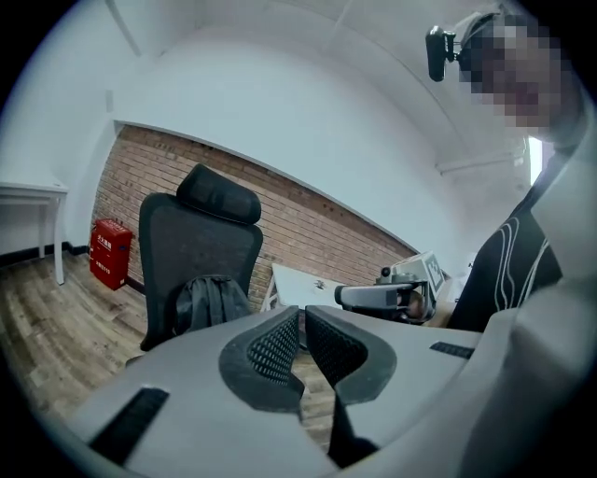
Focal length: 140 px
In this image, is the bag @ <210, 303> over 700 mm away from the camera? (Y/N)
N
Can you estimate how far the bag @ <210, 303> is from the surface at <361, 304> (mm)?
404
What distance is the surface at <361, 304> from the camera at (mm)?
158
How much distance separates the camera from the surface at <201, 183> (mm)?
411
